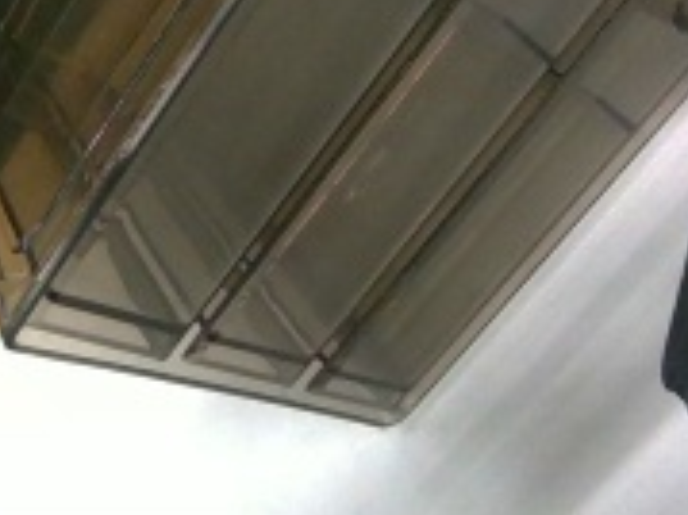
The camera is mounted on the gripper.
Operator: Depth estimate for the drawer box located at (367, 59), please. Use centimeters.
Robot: Its depth is about 13.1 cm.
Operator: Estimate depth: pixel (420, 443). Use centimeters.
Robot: Approximately 19.7 cm.
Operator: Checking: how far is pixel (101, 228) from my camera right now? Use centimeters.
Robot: It's 12.2 cm away.
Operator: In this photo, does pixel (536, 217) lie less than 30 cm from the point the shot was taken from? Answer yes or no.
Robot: Yes.
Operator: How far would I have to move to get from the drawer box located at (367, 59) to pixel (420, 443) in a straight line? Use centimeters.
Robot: 9.9 cm
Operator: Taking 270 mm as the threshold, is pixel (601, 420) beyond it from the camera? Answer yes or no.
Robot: No.
